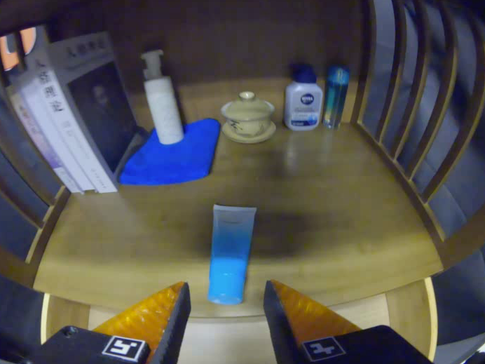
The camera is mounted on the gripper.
Between the small white bottle @ (301, 92) and the white-to-blue tube @ (233, 218), which is further from where the shot was taken?
The small white bottle.

Estimate the white-to-blue tube @ (233, 218)'s real width, not how big it looks in the image.
0.035 m.

Depth reading at the blue cloth @ (174, 163)?
0.304 m.

